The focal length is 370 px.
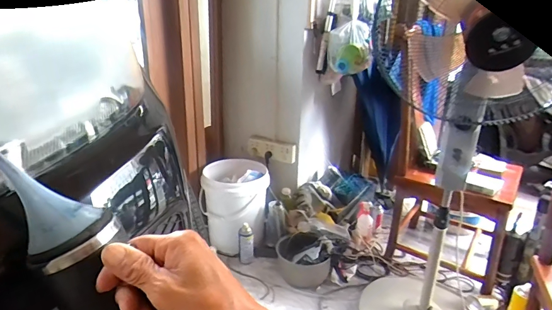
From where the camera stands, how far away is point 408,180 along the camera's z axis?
1.41 metres

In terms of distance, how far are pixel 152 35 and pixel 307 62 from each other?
0.61 m

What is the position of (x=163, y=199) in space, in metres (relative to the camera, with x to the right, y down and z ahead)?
(-0.198, 0.078, 0.644)

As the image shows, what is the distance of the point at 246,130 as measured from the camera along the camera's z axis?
1.79 meters

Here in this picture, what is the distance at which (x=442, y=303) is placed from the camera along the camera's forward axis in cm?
128.7

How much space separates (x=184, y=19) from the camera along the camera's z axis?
1395 mm

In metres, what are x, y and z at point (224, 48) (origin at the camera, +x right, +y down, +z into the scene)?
(-0.240, -0.490, 1.690)

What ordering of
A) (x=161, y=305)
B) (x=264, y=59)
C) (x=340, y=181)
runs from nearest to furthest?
(x=161, y=305)
(x=264, y=59)
(x=340, y=181)

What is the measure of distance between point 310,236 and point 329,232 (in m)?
0.11

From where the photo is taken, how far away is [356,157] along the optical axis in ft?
7.06

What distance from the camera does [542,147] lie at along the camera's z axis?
2.15 metres

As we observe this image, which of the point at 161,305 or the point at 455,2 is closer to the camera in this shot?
the point at 161,305

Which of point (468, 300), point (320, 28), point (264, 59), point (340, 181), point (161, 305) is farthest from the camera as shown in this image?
point (340, 181)

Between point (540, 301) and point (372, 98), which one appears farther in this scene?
point (372, 98)

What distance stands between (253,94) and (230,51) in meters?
0.22

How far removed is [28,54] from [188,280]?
364 mm

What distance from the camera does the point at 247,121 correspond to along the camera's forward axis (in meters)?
1.78

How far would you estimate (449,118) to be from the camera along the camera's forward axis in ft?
3.19

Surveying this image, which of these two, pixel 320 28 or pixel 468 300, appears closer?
pixel 468 300

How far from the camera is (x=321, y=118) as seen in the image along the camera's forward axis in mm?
1765

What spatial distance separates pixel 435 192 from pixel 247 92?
92.5 cm

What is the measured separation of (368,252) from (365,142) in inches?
23.16

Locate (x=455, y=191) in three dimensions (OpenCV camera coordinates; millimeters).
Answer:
(539, 110, 1097)
